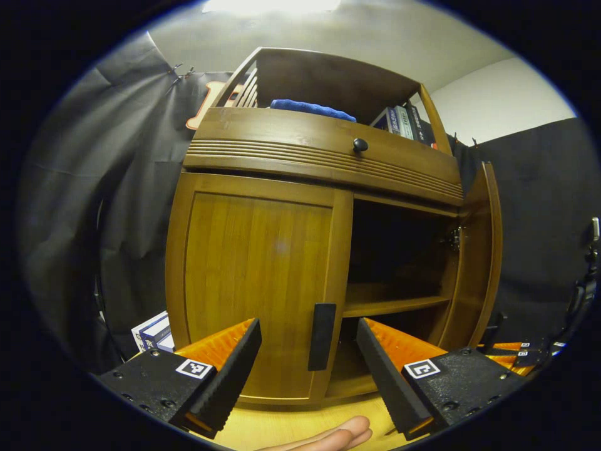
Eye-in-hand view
the inner shelf at pixel [392, 304] camera depth: 329 millimetres.
sensor-to-round knob at pixel [360, 145] distance: 289 millimetres.
real distance the round knob at pixel [360, 145] to the blue cloth at pixel [311, 109]: 139 millimetres.
the blue cloth at pixel [311, 109] distance from lens: 328 millimetres.
point [389, 329] camera distance: 116 millimetres.
point [196, 203] z-depth: 257 millimetres.
point [410, 282]/point [283, 164] farther from lens: Point [410, 282].
